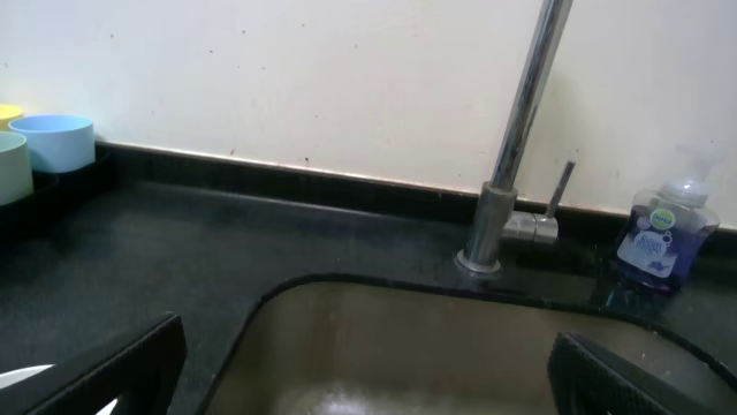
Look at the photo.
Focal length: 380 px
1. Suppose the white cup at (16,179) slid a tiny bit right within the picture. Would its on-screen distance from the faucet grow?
no
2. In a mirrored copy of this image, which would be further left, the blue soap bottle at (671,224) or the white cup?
the blue soap bottle
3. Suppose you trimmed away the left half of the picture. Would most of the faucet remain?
yes
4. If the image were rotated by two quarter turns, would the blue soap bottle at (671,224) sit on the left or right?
left
